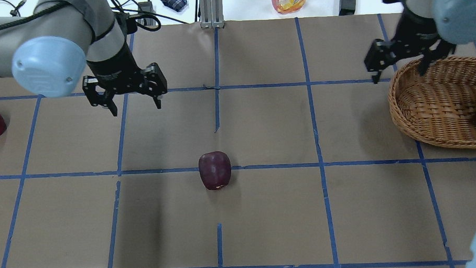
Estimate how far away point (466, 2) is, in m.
0.425
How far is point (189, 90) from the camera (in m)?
0.986
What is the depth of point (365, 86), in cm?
95.3
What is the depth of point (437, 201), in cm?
82.8
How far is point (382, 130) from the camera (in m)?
0.902
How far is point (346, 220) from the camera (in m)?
0.817
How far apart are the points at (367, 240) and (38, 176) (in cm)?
78.5
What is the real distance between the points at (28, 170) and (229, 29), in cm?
66.9
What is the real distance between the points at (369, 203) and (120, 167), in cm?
59.4
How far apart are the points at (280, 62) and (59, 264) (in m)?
0.753
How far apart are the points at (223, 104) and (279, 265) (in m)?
0.435
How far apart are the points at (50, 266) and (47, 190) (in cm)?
18.9
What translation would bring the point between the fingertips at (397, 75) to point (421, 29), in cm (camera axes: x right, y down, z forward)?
-3.5, -3.6, -14.8
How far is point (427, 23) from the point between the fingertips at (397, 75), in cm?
16.1
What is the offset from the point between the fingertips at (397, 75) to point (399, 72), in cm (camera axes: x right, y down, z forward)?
7.8, -4.6, 14.3
